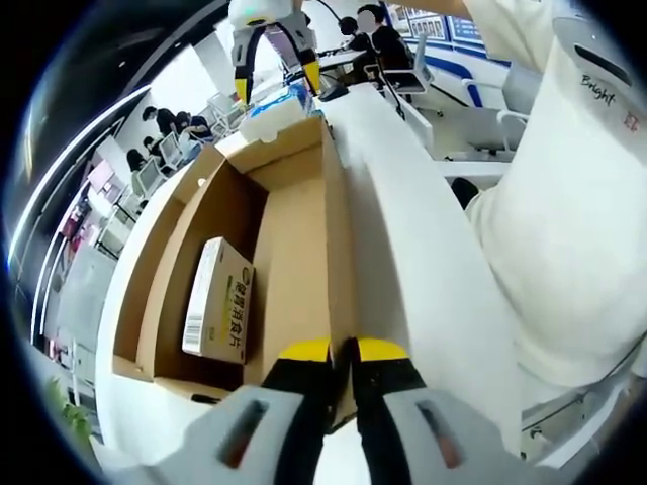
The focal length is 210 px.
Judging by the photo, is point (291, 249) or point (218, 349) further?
point (291, 249)

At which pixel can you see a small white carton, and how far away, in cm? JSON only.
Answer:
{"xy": [216, 300], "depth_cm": 16.9}

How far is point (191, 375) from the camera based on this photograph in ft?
0.442

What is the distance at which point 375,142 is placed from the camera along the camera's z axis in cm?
31.9

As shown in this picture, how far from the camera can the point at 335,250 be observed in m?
0.139

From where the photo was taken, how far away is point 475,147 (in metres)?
0.804

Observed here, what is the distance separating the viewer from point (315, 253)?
0.227 m

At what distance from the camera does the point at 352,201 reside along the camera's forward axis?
0.256 metres

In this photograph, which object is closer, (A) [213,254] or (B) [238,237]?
(A) [213,254]

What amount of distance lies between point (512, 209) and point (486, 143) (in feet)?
2.958

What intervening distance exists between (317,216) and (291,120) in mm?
137

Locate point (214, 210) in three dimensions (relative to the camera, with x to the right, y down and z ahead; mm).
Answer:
(-151, -43, 227)

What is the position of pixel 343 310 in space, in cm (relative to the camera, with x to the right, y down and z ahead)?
(0.3, 4.0, 12.8)

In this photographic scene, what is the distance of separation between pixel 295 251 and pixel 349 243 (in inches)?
2.79

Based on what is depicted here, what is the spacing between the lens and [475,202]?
27.5cm

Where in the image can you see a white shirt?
(572, 213)

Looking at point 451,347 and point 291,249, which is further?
point 291,249

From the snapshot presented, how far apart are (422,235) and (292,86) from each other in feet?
1.006

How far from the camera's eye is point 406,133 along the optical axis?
313 mm
